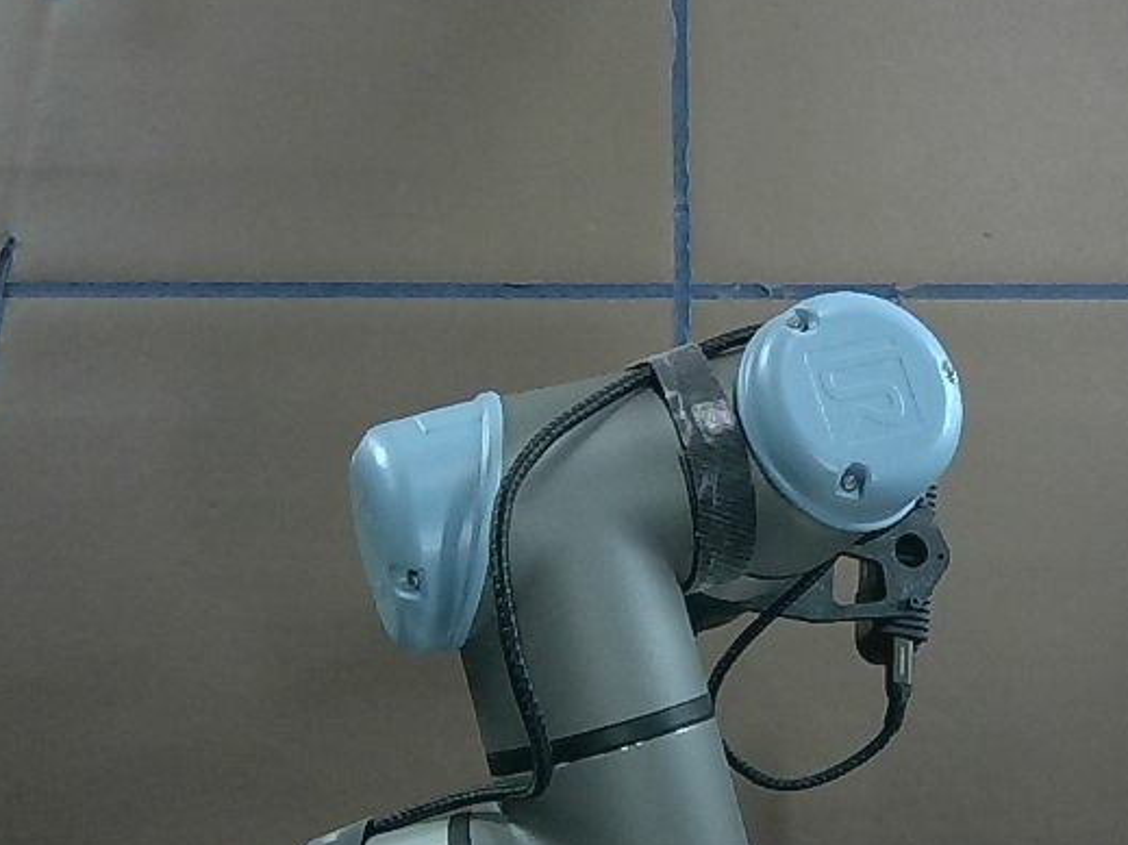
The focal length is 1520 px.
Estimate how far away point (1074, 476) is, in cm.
86.1
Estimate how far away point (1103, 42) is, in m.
0.972
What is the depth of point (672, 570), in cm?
48.8
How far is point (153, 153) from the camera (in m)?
0.931
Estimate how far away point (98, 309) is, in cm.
89.1
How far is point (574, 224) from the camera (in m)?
0.914
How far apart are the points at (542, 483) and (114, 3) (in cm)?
67.2
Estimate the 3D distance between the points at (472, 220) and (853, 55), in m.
0.263
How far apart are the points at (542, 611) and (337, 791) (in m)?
0.382
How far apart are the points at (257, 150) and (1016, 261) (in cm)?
46.6
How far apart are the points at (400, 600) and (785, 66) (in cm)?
58.9
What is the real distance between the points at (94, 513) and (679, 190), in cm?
38.7
